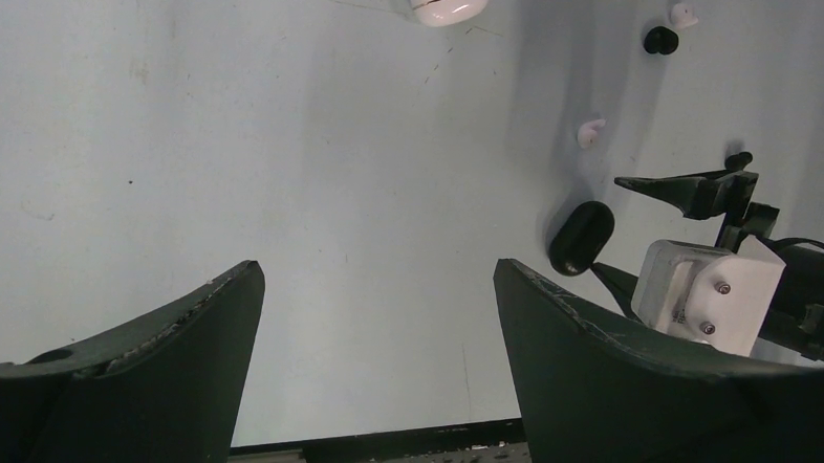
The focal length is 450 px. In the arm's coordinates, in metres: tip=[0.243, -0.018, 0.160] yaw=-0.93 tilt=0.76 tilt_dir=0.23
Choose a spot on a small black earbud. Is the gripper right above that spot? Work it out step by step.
Small black earbud: pixel (662, 39)
Going straight down, the gripper lands at: (296, 200)
Gap right in the picture ≈ 0.300 m
Gap up in the picture ≈ 0.114 m
Picture right, in the arm's axes = (cos(yaw), sin(yaw)) = (cos(-0.93), sin(-0.93)) = (0.598, -0.802)
Picture up, in the arm's axes = (-sin(yaw), cos(yaw)) = (0.802, 0.598)
Move = gap right × picture right + gap up × picture up = 0.300 × (0.598, -0.802) + 0.114 × (0.802, 0.598) = (0.271, -0.172) m
New position = tip + move = (0.243, -0.018) + (0.271, -0.172) = (0.514, -0.190) m
Length of the move = √(0.271² + (-0.172)²) = 0.321 m
Lined up (within 0.02 m)? 0.321 ≥ 0.02, so no
